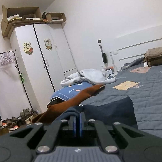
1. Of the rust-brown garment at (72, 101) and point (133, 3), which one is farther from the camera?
point (133, 3)
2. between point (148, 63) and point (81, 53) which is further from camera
point (81, 53)
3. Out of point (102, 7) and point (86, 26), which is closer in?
point (102, 7)
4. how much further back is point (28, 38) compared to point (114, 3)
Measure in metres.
0.32
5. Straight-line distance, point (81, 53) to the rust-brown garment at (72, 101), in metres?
1.81
